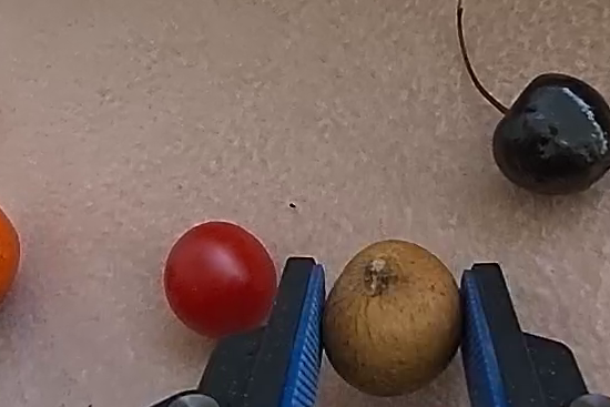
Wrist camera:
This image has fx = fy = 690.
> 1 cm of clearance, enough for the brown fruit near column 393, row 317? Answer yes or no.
no
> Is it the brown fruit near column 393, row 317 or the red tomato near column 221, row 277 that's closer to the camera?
brown fruit
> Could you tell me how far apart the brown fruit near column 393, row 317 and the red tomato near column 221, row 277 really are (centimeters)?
4.7
